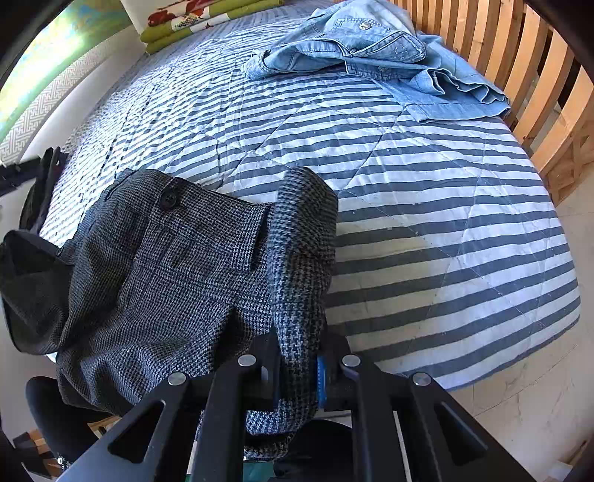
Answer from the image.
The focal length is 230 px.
(1) What's farther from the viewpoint: the point at (163, 191) or the point at (275, 338)?
Solution: The point at (163, 191).
(2) Range to the point at (490, 283) (millimeters)?
Solution: 136mm.
(3) Need to know the nearer one: the point at (420, 152) or the point at (350, 113).
Solution: The point at (420, 152).
(4) Please tell me the depth of the point at (226, 71) as seen from the camera. Answer in millimeters.
Solution: 307mm.
(5) Find the distance between the point at (466, 379) and the camera. Answer in millimeters.
Solution: 115mm.
(6) How far is the point at (350, 113) to the point at (466, 379) (millimeters)?
Solution: 279mm.
